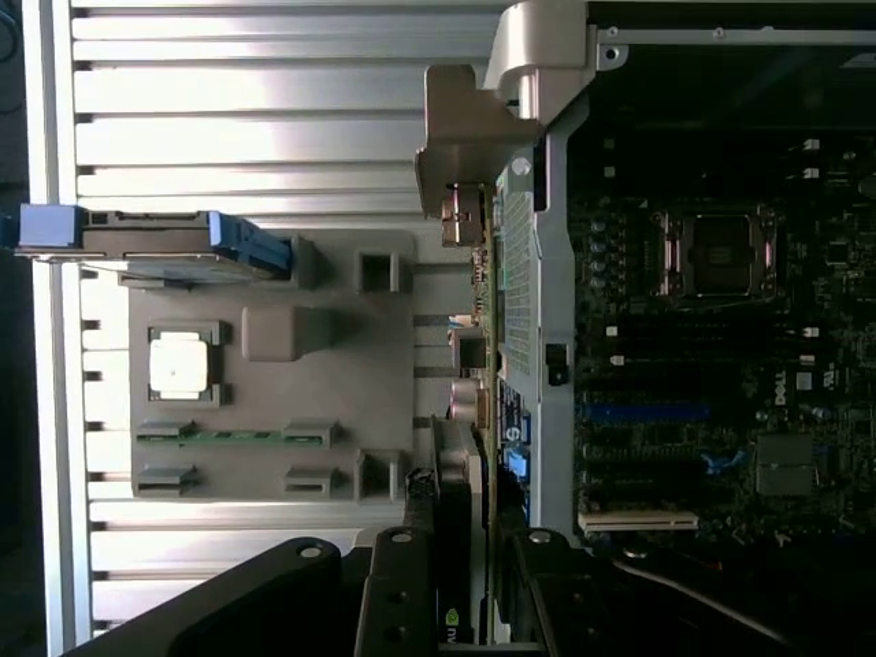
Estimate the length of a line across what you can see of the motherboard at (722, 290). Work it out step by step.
True size ≈ 30.7 cm
Endpoints: (722, 132), (722, 541)
Apparent size = 541 − 132 = 409 px
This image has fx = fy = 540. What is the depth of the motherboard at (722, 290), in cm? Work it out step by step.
Distance from the camera = focal length × true size ÷ apparent size = 540 × 30.7 ÷ 409 = 40.5 cm
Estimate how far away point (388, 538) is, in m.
0.106
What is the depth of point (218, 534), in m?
0.425
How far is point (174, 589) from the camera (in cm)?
42.7
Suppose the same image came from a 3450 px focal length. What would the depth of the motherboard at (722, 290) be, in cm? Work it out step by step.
Distance from the camera = focal length × true size ÷ apparent size = 3450 × 30.7 ÷ 409 = 259.0 cm
